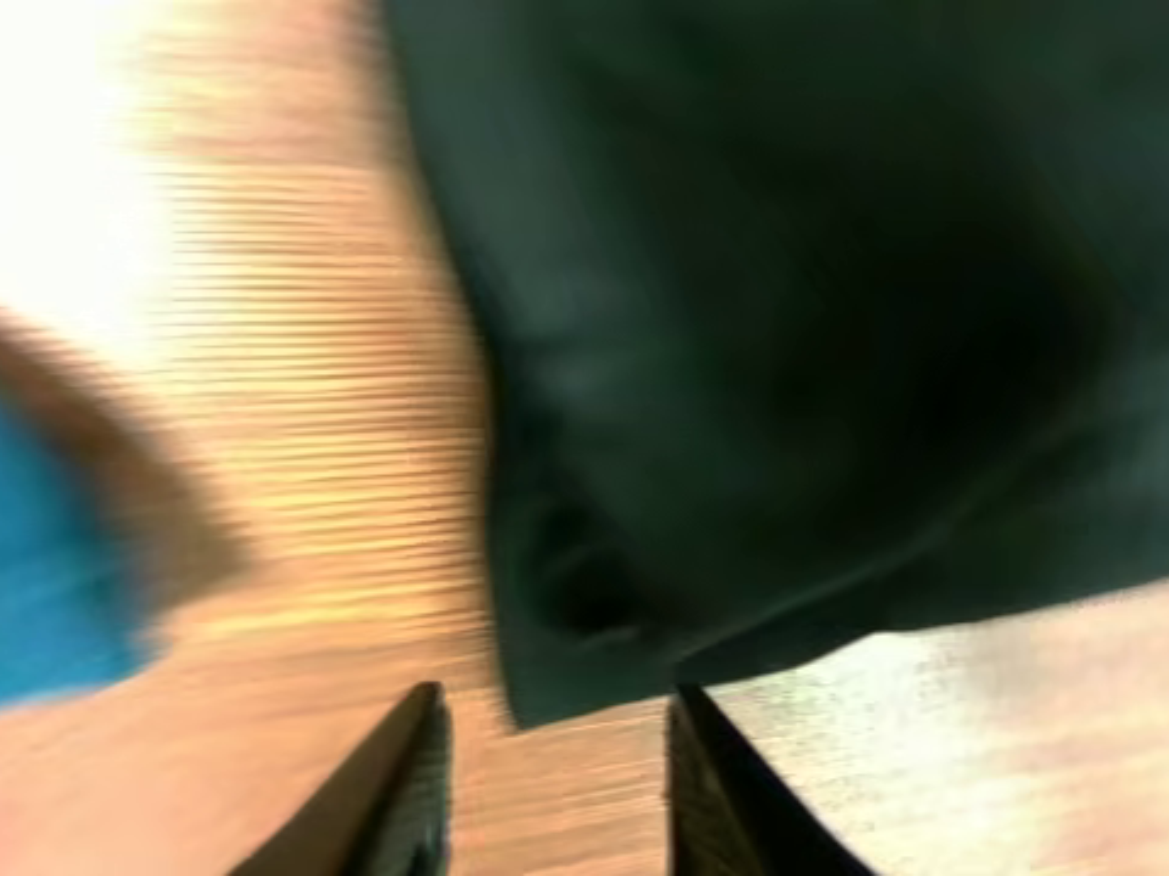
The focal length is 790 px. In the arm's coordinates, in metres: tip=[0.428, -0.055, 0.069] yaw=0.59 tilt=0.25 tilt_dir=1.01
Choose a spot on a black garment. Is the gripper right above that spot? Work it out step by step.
Black garment: at (895, 254)
Going straight down, the gripper lands at: (473, 469)
Error right in the image ≈ 0.094 m
Error up in the image ≈ 0.043 m
Image right, in the arm's axes = (cos(yaw), sin(yaw)) = (cos(0.59), sin(0.59)) = (0.831, 0.556)
Image up, in the arm's axes = (-sin(yaw), cos(yaw)) = (-0.556, 0.831)
Move = error right × image right + error up × image up = 0.094 × (0.831, 0.556) + 0.043 × (-0.556, 0.831) = (0.054, 0.088) m
Goal = tip + move = (0.428, -0.055) + (0.054, 0.088) = (0.482, 0.033) m
Distance to move = √(0.054² + 0.088²) = 0.103 m
Lined up (within 0.02 m)? 0.103 ≥ 0.02, so no
